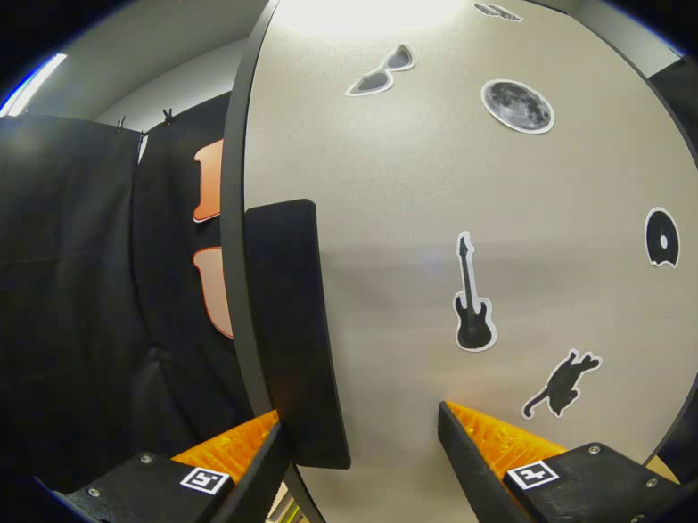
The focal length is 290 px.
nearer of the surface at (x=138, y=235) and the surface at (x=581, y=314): the surface at (x=581, y=314)
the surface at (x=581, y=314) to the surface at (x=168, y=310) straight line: 36.1 inches
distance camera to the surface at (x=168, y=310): 29.0 inches
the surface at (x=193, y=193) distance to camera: 29.3 inches
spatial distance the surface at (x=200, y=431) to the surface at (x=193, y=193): 33.3 inches
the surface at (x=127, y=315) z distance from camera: 27.5 inches
